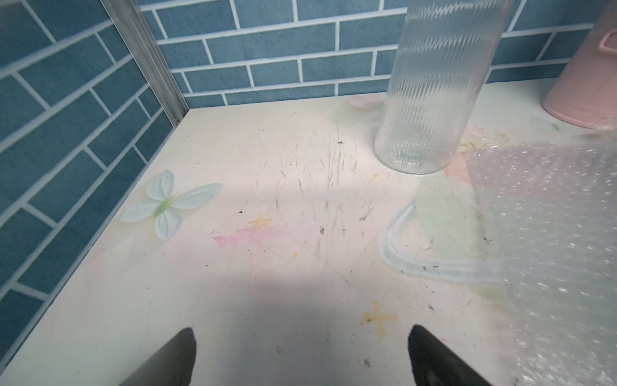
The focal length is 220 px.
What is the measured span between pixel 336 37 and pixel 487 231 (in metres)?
0.303

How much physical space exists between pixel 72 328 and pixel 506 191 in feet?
1.329

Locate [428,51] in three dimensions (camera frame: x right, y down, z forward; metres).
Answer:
(0.098, -0.110, 0.168)

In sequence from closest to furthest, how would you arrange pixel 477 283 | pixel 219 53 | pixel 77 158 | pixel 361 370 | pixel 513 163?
pixel 361 370 < pixel 477 283 < pixel 513 163 < pixel 77 158 < pixel 219 53

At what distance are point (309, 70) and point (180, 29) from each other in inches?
7.74

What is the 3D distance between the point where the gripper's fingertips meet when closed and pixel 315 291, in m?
0.081

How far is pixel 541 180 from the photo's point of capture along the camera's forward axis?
212mm

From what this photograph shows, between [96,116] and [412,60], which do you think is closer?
[412,60]

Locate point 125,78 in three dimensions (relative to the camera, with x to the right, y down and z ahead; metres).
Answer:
(-0.283, -0.187, 0.344)

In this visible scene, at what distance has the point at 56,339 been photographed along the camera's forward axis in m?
0.175

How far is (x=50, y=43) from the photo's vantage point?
0.261 meters

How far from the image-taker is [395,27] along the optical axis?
308 mm

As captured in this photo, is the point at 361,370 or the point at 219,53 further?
the point at 219,53

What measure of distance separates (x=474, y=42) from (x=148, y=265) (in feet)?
1.050

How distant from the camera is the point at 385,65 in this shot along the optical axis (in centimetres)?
34.4

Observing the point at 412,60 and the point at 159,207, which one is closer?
the point at 412,60

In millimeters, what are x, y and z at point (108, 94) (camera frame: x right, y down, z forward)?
(-290, -152, 322)

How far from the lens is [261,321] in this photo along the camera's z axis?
0.543 feet

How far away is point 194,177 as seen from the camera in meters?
0.277

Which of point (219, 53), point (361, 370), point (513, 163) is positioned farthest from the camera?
point (219, 53)

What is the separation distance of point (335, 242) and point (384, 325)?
7.1 cm

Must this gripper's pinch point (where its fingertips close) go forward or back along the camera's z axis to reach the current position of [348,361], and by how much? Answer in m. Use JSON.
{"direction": "forward", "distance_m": 0.050}

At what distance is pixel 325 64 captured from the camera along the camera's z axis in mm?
343

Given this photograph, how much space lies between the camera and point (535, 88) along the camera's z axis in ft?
1.039

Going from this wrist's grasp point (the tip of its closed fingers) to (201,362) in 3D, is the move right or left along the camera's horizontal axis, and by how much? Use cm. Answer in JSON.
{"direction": "left", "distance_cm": 7.2}

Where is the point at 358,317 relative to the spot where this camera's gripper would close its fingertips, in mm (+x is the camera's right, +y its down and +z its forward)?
(41, 28, 65)

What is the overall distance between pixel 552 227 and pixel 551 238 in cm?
1.2
